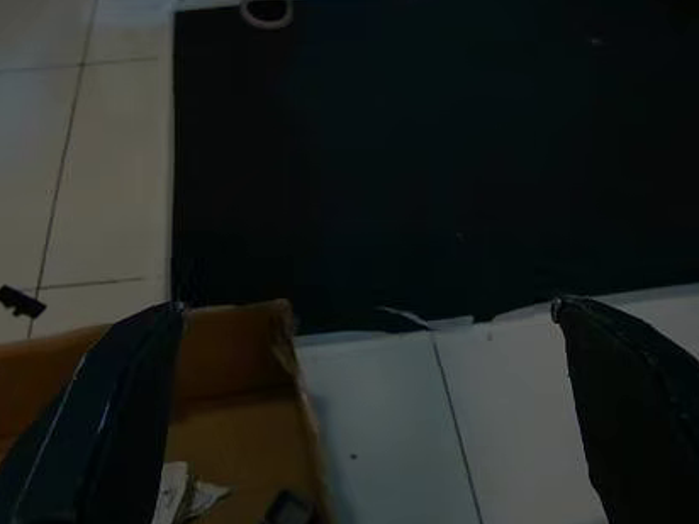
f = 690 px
the box located at <233, 443> depth value:
82.8 cm.
true distance the surface at <621, 285> to the surface at <83, 265>:
76.4 cm.
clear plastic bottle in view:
False.
